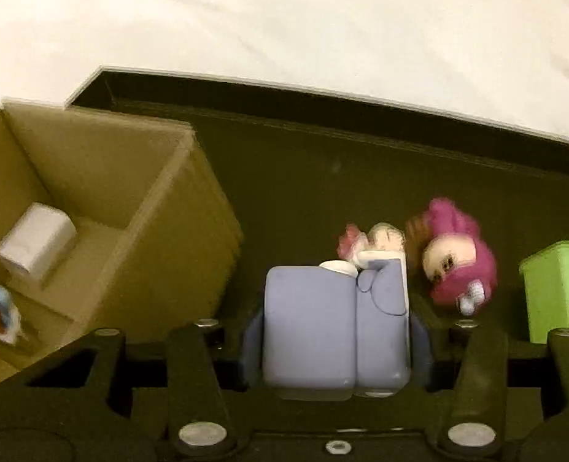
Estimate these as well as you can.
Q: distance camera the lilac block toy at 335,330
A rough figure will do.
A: 12 cm
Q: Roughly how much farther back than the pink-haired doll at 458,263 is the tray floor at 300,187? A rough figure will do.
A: 8 cm
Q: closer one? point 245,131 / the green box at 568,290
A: the green box at 568,290
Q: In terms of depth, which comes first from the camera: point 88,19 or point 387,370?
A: point 387,370
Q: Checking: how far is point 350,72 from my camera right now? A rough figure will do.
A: 37 cm
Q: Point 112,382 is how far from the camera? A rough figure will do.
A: 7 cm
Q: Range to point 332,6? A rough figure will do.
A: 43 cm
